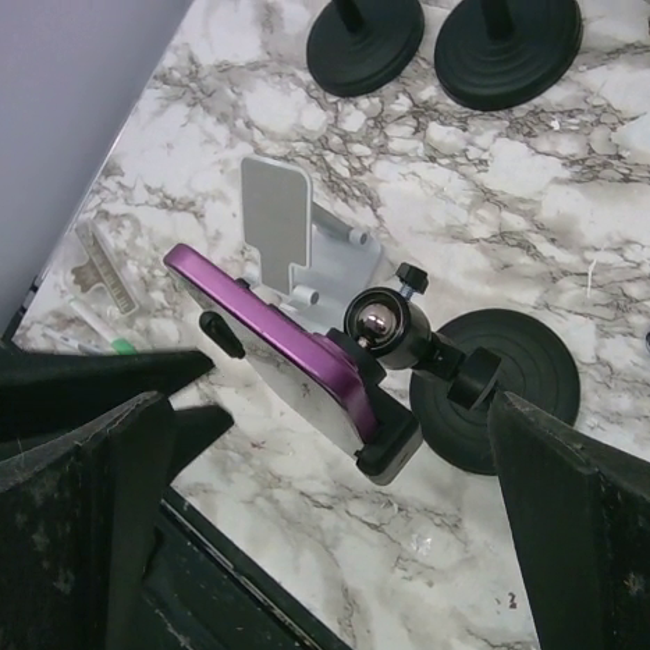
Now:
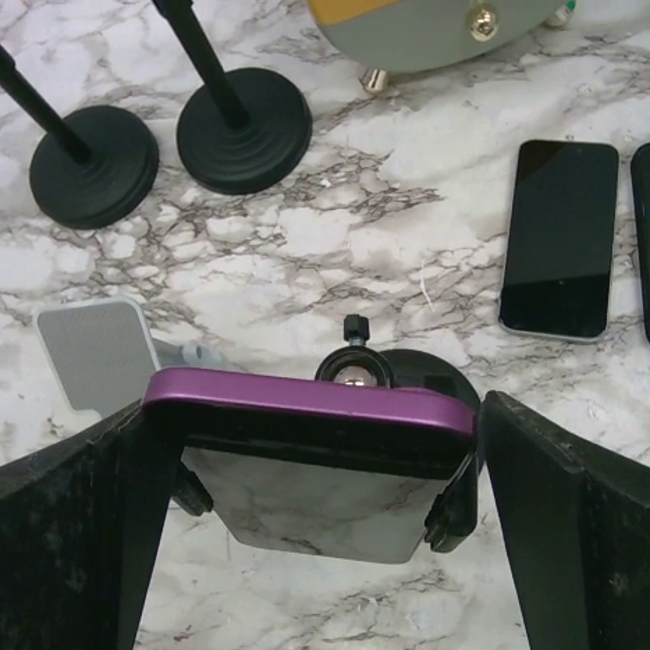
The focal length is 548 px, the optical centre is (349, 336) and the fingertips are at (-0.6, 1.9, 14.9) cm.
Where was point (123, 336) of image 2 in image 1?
[292, 201]
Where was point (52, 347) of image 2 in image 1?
[244, 188]
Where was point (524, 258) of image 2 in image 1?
out of view
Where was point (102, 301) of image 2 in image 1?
[285, 167]
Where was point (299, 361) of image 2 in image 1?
[442, 284]
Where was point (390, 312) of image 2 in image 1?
[545, 279]
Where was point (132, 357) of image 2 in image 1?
[294, 220]
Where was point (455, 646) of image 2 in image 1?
[438, 580]
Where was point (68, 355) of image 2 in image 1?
[252, 199]
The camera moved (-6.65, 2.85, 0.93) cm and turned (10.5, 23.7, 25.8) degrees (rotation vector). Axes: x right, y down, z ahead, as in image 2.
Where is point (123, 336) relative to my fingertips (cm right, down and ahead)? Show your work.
Match in image 1: (292, 201)
Lens distortion: small
Corrected for the turn = (292, 201) rotated by (-10.5, -23.7, -25.8) degrees = (9, 388)
Disparity in x = 9 - 123 = -114 px
Pixels from centre = 9 - 349 = -340 px
Depth = (focal length × move right - pixels from centre × move ahead) / disparity = (548 × (-6.65) - (-340) × 0.93) / (-114) = (-3644.2 - (-316.2)) / (-114) = -3328 / (-114) = 29.2 cm
Right of the camera = (x - centre x) × depth / focal length = (123 - 349) × 29.2 / 548 = -12.0 cm
Down from the camera = (y - centre y) × depth / focal length = (336 - 336) × 29.2 / 548 = 0.0 cm
Offset = (right, down, depth) - fingertips = (-12.0, 0.0, 29.2) - (-0.6, 1.9, 14.9) = (-11.4, -1.9, 14.3) cm
Between the fingers? no
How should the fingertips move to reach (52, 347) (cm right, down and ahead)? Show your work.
Match in image 1: (244, 188)
Lens distortion: small
Corrected for the turn = (244, 188) rotated by (-10.5, -23.7, -25.8) degrees = (-59, 398)
Disparity in x = -59 - 52 = -111 px
Pixels from centre = -59 - 349 = -408 px
Depth = (focal length × move right - pixels from centre × move ahead) / disparity = (548 × (-6.65) - (-408) × 0.93) / (-111) = (-3644.2 - (-379.44)) / (-111) = -3264.76 / (-111) = 29.4 cm
Right of the camera ≈ -16.1 cm
Down from the camera ≈ 0.6 cm
Offset = (right, down, depth) - fingertips = (-16.1, 0.6, 29.4) - (-0.6, 1.9, 14.9) = (-15.5, -1.3, 14.5) cm
Between the fingers? no
